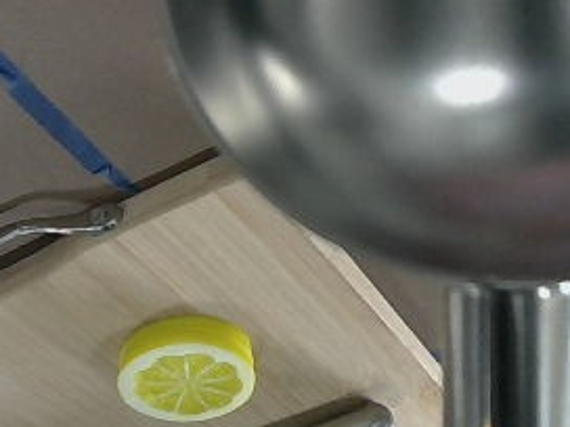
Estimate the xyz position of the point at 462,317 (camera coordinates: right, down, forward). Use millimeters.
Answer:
(20, 12, 110)

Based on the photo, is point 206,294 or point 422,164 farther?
point 206,294

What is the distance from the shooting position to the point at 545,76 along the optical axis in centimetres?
9.7

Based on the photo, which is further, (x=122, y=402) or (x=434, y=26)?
(x=122, y=402)

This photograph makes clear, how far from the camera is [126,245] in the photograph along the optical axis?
0.400 m

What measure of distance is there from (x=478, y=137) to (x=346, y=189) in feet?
0.059

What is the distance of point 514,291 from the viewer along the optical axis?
0.347 feet

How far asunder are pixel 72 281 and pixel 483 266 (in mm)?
325

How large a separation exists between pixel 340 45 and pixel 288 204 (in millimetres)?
25

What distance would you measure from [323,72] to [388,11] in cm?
1.1

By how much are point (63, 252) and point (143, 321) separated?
50 mm

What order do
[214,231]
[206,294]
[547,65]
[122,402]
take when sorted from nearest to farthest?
1. [547,65]
2. [214,231]
3. [206,294]
4. [122,402]

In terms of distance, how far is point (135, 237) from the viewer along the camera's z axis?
398mm

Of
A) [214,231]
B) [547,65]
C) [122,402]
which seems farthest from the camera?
[122,402]

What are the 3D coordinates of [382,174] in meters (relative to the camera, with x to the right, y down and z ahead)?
(0.011, -0.004, 0.107)

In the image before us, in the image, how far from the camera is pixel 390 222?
4.37 inches

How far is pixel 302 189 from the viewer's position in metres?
0.116

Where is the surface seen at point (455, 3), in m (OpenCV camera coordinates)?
(0.017, -0.021, 0.096)

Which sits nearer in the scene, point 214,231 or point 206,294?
point 214,231

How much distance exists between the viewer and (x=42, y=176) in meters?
0.394

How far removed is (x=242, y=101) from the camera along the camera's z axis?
0.379 ft

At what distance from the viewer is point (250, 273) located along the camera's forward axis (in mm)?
417
